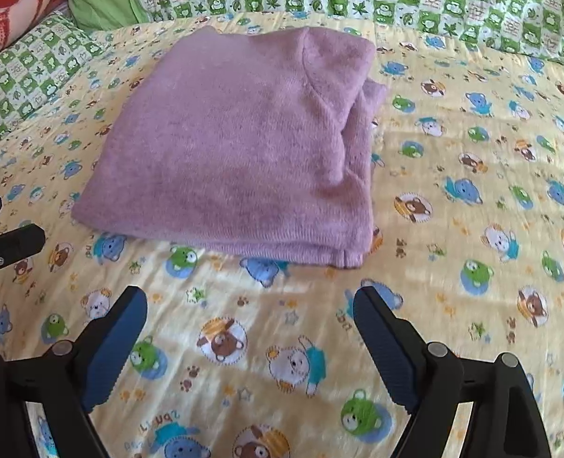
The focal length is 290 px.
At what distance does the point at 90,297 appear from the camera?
0.561ft

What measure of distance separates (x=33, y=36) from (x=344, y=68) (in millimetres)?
660

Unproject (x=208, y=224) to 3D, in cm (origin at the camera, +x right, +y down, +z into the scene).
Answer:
(-4.4, -0.2, 17.1)

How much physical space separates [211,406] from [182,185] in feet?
0.453

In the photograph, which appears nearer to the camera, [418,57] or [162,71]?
[162,71]

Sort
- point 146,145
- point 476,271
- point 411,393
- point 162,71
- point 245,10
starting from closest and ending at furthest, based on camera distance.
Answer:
point 411,393
point 476,271
point 146,145
point 162,71
point 245,10

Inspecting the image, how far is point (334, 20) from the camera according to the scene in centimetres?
36.2

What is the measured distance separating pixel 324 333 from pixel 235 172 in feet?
0.369

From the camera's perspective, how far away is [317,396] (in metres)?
0.130

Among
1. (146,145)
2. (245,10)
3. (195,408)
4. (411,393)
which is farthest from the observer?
(245,10)

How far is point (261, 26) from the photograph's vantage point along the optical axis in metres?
0.378

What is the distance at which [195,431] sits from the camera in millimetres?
125

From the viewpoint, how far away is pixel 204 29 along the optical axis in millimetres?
312

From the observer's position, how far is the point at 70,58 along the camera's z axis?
40.6cm

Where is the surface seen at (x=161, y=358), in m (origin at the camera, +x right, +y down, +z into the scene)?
(-0.070, 0.080, 0.151)

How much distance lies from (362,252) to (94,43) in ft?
2.292

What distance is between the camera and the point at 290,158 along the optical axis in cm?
18.4

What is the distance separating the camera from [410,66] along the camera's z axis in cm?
30.1

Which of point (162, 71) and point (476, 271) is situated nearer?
point (476, 271)

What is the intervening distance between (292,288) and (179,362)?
0.084 meters

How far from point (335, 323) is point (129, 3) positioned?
703 millimetres

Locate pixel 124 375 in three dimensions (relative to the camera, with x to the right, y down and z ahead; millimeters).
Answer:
(-93, 93, 142)

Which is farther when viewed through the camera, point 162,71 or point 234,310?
point 162,71
